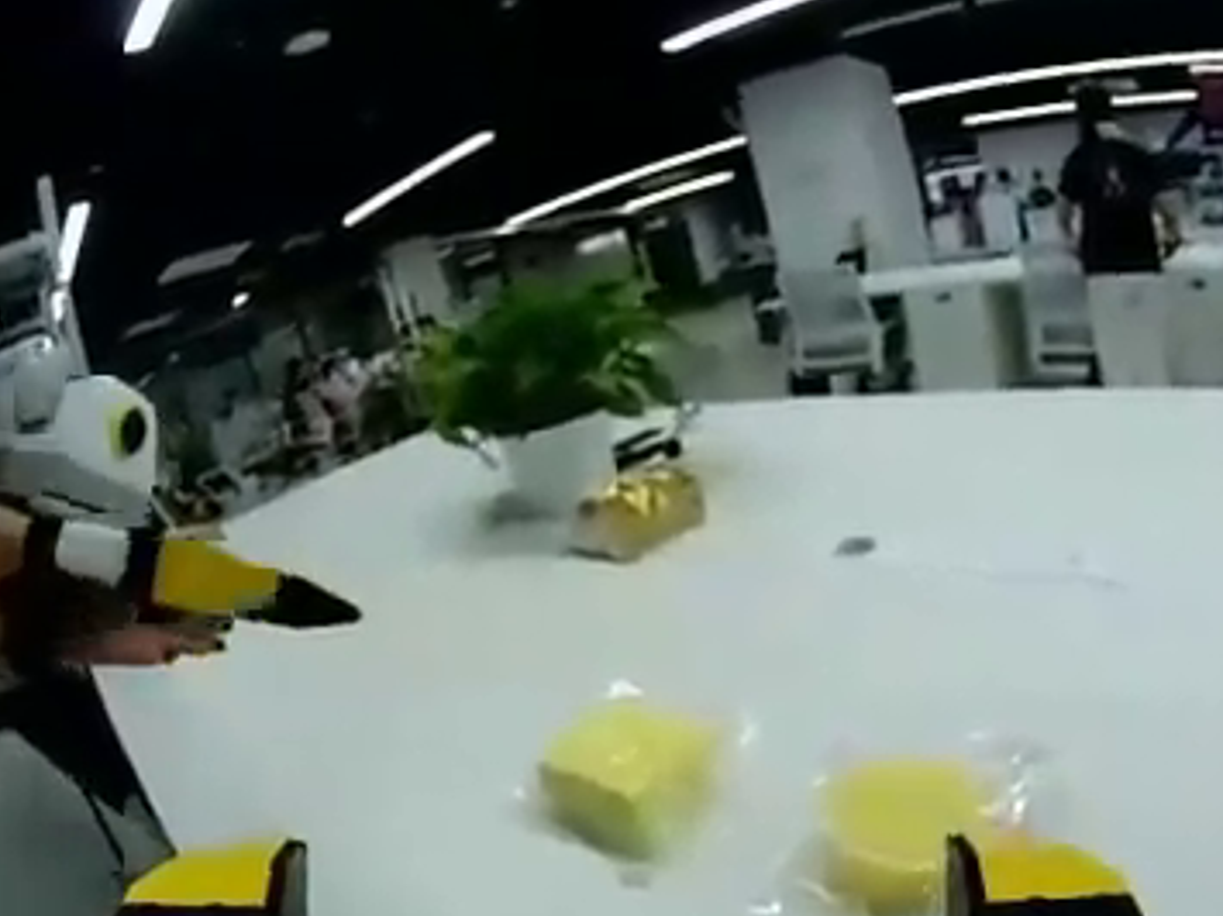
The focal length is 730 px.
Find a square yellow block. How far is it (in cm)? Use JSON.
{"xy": [625, 773], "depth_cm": 38.6}
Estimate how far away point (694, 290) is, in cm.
538.3
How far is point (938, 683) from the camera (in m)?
0.445
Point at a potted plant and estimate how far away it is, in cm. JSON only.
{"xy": [556, 359], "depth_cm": 89.6}
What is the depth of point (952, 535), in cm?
64.1
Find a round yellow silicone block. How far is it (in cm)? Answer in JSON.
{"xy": [890, 807], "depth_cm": 30.8}
